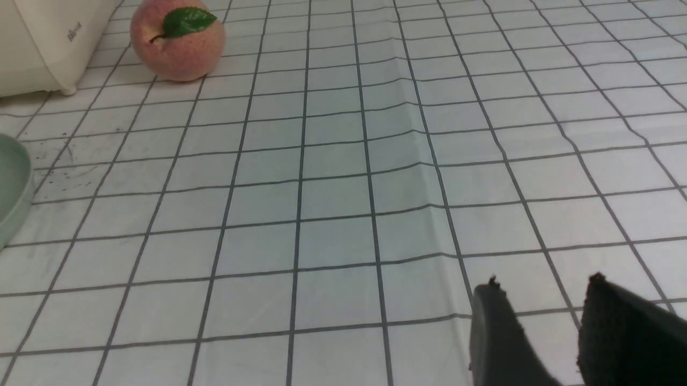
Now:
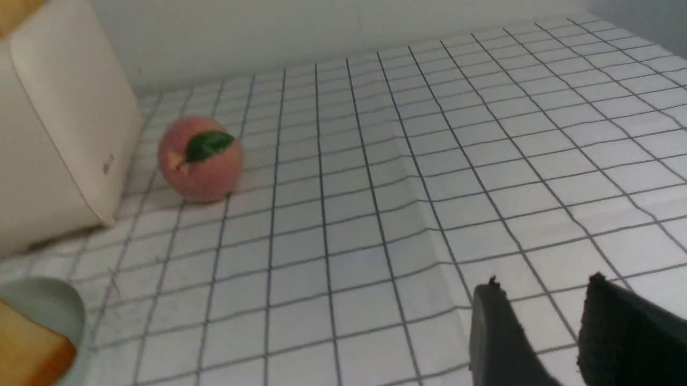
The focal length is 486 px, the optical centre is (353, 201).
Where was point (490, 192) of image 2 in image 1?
[484, 101]
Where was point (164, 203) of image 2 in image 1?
[133, 79]
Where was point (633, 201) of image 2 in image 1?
[628, 123]
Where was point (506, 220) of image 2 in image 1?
[496, 130]
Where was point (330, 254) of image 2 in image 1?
[307, 145]
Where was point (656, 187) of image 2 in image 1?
[656, 113]
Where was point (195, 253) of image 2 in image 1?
[161, 130]
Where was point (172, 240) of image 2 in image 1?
[137, 114]
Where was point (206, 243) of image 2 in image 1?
[174, 121]
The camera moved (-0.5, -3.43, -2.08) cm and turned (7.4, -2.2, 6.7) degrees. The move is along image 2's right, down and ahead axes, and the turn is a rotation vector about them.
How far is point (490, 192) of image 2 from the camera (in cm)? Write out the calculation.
Match in image 1: (484, 101)
Lens distortion: small
With the camera's turn undone = (484, 101) rotated by (-7.4, 2.2, -6.7) degrees = (493, 149)
Shift in y = 149 - 192 = -43 px
Pixels from centre = 149 - 201 = -52 px
Depth = (focal length * move down - pixels from centre * move ahead) / shift = (486 * (-3.43) - (-52) * (-2.08)) / (-43) = (-1666.98 - 108.16) / (-43) = -1775.14 / (-43) = 41.3 cm
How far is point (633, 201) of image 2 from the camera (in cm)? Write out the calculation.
Match in image 1: (628, 123)
Lens distortion: small
With the camera's turn undone = (628, 123) rotated by (-7.4, 2.2, -6.7) degrees = (641, 153)
Shift in y = 153 - 201 = -48 px
Pixels from centre = 153 - 201 = -48 px
Depth = (focal length * move down - pixels from centre * move ahead) / shift = (486 * (-3.43) - (-48) * (-2.08)) / (-48) = (-1666.98 - 99.84) / (-48) = -1766.82 / (-48) = 36.8 cm
